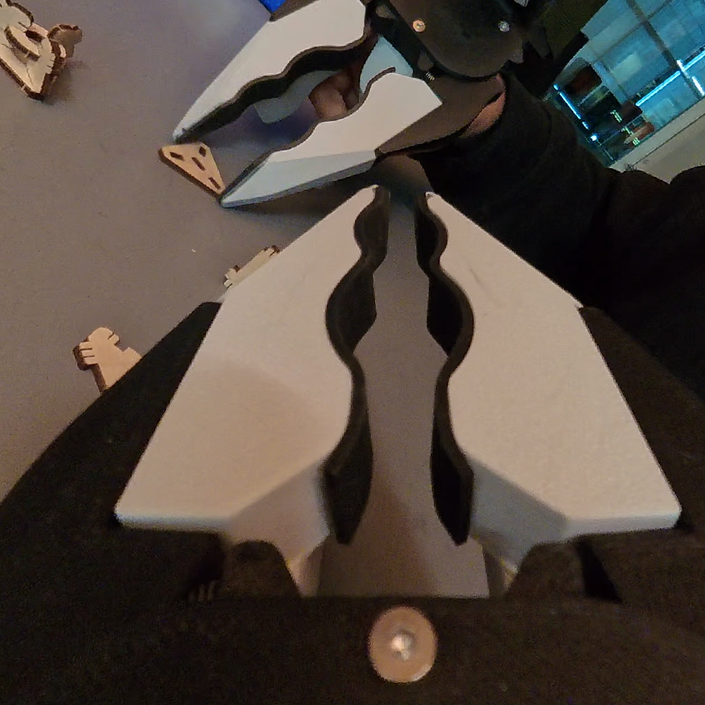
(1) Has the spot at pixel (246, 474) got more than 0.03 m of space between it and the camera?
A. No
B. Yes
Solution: B
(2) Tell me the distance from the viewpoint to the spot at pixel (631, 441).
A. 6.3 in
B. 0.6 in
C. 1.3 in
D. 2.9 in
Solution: D
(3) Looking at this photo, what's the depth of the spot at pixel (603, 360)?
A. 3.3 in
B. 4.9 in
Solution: A
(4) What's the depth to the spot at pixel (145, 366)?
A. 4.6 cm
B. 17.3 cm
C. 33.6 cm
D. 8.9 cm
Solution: D
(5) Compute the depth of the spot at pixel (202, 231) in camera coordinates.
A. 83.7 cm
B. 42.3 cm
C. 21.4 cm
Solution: C
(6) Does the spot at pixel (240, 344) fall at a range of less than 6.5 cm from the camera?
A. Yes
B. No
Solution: B
